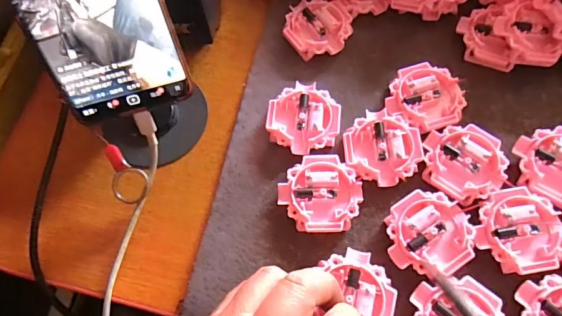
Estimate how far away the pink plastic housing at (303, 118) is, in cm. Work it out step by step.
Edge pixels: (266, 117), (340, 117)
Actual size ≈ 5.5 cm
Size in pixels = 340 - 266 = 74 px
Focal length ≈ 410 px
Distance = focal length × actual size / size in pixels = 410 × 5.5 / 74 = 30.5 cm
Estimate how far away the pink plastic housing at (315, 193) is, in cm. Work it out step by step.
Edge pixels: (277, 195), (363, 195)
Actual size ≈ 5.8 cm
Size in pixels = 363 - 277 = 86 px
Distance = focal length × actual size / size in pixels = 410 × 5.8 / 86 = 27.7 cm
